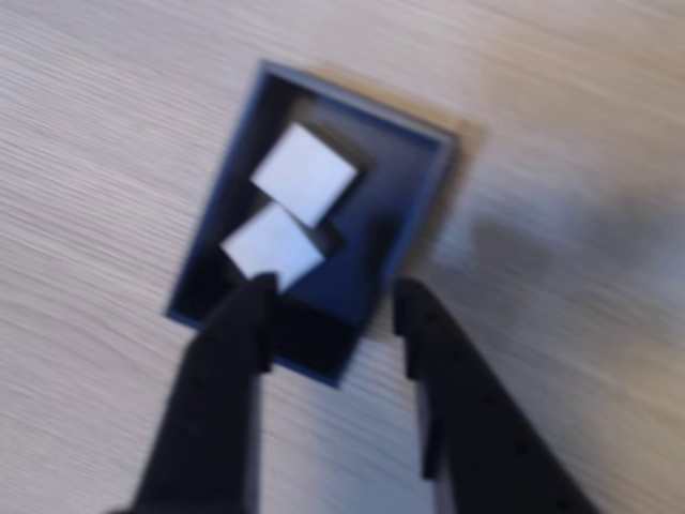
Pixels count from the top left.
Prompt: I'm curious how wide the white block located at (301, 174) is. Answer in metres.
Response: A grasp on the white block located at (301, 174) requires a jaw opening of about 0.025 m.

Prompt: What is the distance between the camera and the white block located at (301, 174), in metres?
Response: From the viewpoint of this photo, the white block located at (301, 174) is 0.146 m away.

